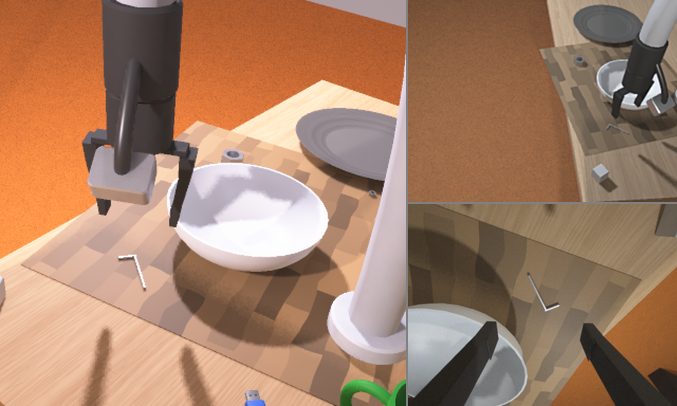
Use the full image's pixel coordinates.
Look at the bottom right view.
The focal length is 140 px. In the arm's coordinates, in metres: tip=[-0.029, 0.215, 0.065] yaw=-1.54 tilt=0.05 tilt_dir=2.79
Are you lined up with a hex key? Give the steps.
Hex key: pixel (539, 295)
Going straight down, the gripper lands at: (539, 290)
Offset right in the image ≈ -0.001 m
Offset up in the image ≈ -0.006 m
Image right, in the arm's axes = (cos(yaw), sin(yaw)) = (cos(-1.54), sin(-1.54)) = (0.031, -1.000)
Image up, in the arm's axes = (-sin(yaw), cos(yaw)) = (1.000, 0.031)
Move = offset right × image right + offset up × image up = -0.001 × (0.031, -1.000) + (-0.006) × (1.000, 0.031) = (-0.006, 0.001) m
New position = tip + move = (-0.029, 0.215) + (-0.006, 0.001) = (-0.035, 0.216) m
Distance to move = √((-0.006)² + 0.001²) = 0.006 m
Lined up (within 0.02 m)? 0.006 < 0.02, so yes
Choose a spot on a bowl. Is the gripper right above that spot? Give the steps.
Bowl: pixel (439, 342)
Going straight down, the gripper lands at: (539, 290)
Offset right in the image ≈ -0.162 m
Offset up in the image ≈ -0.095 m
Image right, in the arm's axes = (cos(yaw), sin(yaw)) = (cos(-1.54), sin(-1.54)) = (0.031, -1.000)
Image up, in the arm's axes = (-sin(yaw), cos(yaw)) = (1.000, 0.031)
Move = offset right × image right + offset up × image up = -0.162 × (0.031, -1.000) + (-0.095) × (1.000, 0.031) = (-0.100, 0.159) m
New position = tip + move = (-0.029, 0.215) + (-0.100, 0.159) = (-0.129, 0.374) m
Distance to move = √((-0.100)² + 0.159²) = 0.188 m
Lined up (within 0.02 m)? 0.188 ≥ 0.02, so no
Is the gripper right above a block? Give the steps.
Block: pixel (676, 220)
Going straight down, the gripper lands at: (539, 290)
Offset right in the image ≈ 0.123 m
Offset up in the image ≈ 0.082 m
Image right, in the arm's axes = (cos(yaw), sin(yaw)) = (cos(-1.54), sin(-1.54)) = (0.031, -1.000)
Image up, in the arm's axes = (-sin(yaw), cos(yaw)) = (1.000, 0.031)
Move = offset right × image right + offset up × image up = 0.123 × (0.031, -1.000) + 0.082 × (1.000, 0.031) = (0.086, -0.120) m
New position = tip + move = (-0.029, 0.215) + (0.086, -0.120) = (0.057, 0.095) m
Distance to move = √(0.086² + (-0.120)²) = 0.148 m
Lined up (within 0.02 m)? 0.148 ≥ 0.02, so no
